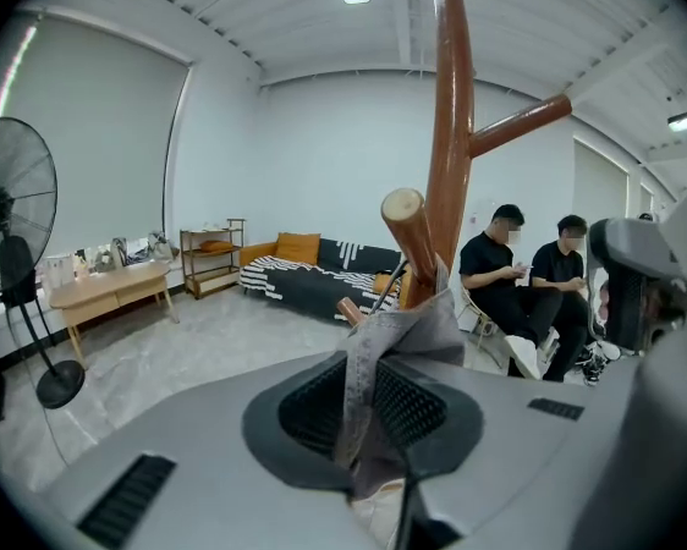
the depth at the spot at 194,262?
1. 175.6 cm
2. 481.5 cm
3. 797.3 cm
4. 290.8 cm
1.
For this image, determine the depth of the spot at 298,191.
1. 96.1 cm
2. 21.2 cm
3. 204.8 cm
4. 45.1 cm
3.
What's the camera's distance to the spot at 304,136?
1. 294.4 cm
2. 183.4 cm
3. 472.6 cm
2.
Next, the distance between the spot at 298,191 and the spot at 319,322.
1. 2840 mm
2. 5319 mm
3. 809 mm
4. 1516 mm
4.
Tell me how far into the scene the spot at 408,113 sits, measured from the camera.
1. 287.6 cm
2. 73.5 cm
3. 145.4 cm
3.
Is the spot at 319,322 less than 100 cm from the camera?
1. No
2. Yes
1.
